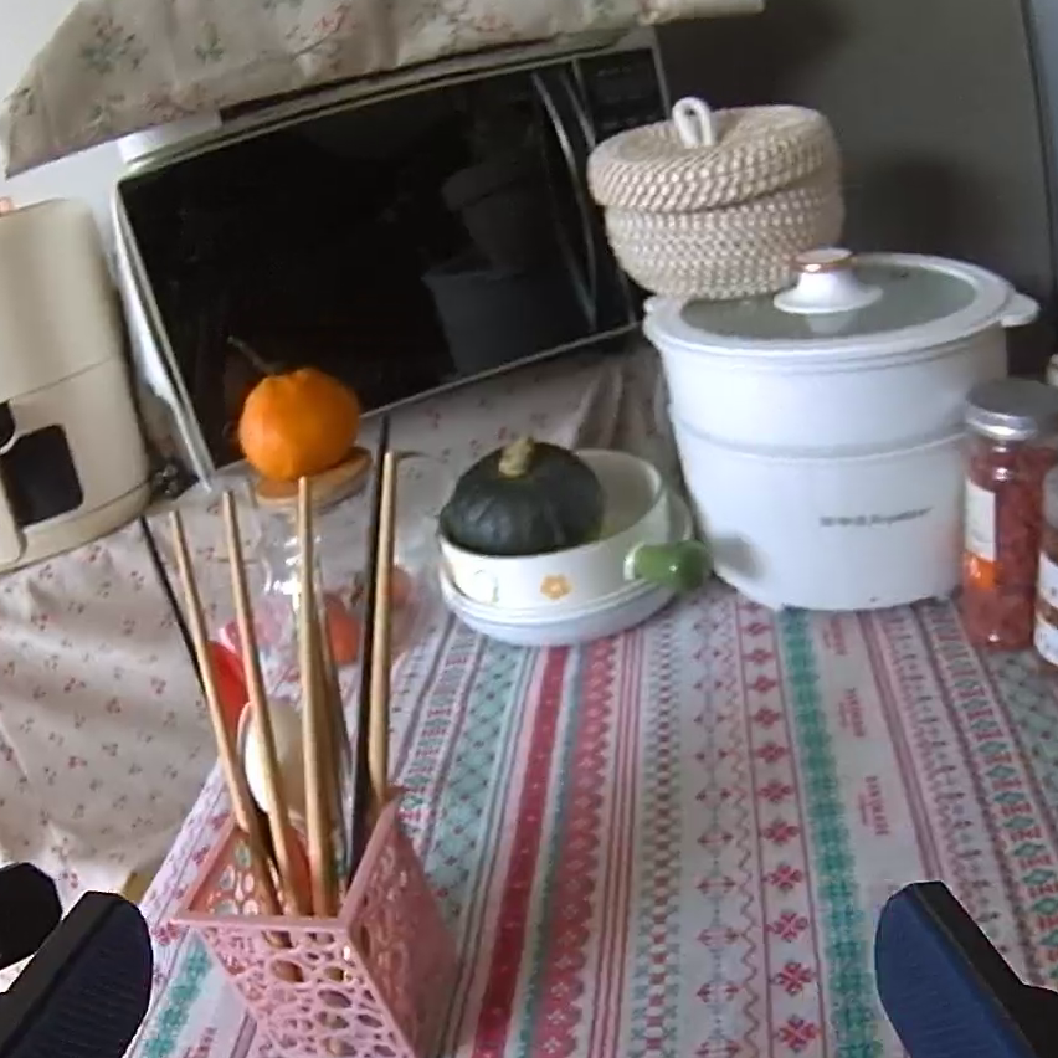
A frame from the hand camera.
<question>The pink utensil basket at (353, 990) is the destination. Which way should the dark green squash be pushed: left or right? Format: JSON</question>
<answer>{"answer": "left"}</answer>
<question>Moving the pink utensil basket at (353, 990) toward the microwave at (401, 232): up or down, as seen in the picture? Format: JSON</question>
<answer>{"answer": "up"}</answer>
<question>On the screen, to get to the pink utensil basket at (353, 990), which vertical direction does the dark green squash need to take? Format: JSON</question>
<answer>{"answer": "down"}</answer>
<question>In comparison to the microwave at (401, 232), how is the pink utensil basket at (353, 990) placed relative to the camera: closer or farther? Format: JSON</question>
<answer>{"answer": "closer"}</answer>
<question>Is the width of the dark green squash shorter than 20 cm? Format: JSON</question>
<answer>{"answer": true}</answer>
